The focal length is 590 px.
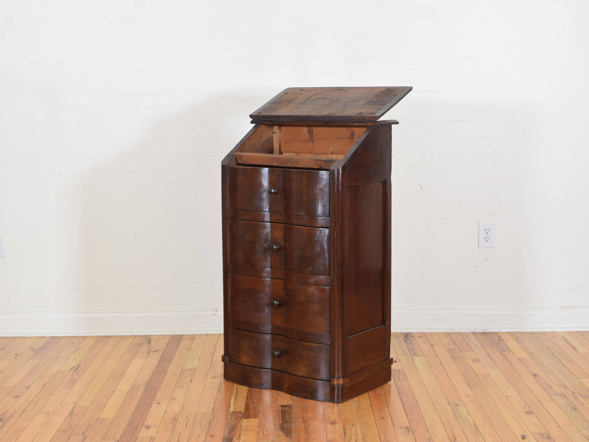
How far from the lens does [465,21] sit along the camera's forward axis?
2595 mm

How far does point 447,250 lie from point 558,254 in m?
0.52

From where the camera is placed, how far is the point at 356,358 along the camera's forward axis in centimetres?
206

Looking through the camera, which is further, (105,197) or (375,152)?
(105,197)

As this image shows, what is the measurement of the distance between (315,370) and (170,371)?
640 mm

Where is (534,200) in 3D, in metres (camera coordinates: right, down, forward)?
(1.10, -0.10, 2.70)

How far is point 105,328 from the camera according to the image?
2776 mm

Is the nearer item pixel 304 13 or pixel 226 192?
pixel 226 192

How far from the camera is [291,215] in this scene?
1.99m

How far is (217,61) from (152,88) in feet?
1.04

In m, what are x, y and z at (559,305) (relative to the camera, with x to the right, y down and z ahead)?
(1.25, 0.40, 2.76)

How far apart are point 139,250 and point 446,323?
4.81 ft

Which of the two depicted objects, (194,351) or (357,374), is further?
(194,351)

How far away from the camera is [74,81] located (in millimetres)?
2649

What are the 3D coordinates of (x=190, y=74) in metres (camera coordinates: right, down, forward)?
(-0.47, -0.65, 2.65)

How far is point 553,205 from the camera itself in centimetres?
270

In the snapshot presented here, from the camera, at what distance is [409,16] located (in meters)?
2.60

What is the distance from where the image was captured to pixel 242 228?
2.09 m

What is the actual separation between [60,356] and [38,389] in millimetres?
344

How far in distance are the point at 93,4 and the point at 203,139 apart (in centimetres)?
75

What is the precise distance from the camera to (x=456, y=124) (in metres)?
2.66
